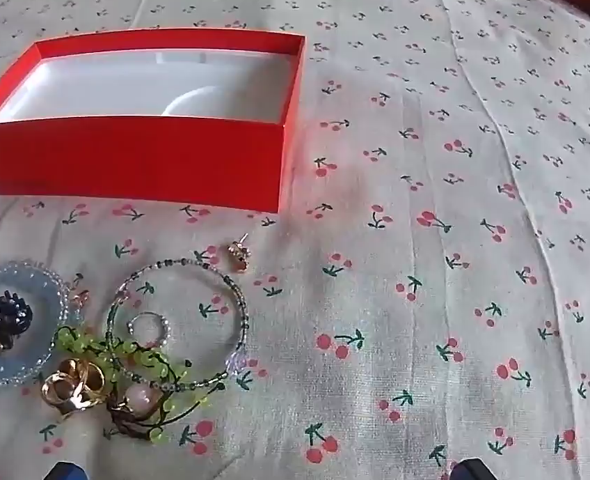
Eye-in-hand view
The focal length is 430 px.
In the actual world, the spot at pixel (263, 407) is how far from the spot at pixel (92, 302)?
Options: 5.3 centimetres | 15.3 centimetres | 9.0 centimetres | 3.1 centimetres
9.0 centimetres
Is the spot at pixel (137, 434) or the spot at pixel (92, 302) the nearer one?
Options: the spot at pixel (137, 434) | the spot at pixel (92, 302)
the spot at pixel (137, 434)
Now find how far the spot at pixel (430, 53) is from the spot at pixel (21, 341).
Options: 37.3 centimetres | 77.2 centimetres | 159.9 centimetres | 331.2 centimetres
37.3 centimetres
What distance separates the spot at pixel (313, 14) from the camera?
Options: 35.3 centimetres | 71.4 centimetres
35.3 centimetres
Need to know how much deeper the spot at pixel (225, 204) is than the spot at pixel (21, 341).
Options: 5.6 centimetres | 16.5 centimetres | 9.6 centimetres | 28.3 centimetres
5.6 centimetres
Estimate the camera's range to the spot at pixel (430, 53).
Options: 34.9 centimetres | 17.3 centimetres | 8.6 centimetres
34.9 centimetres
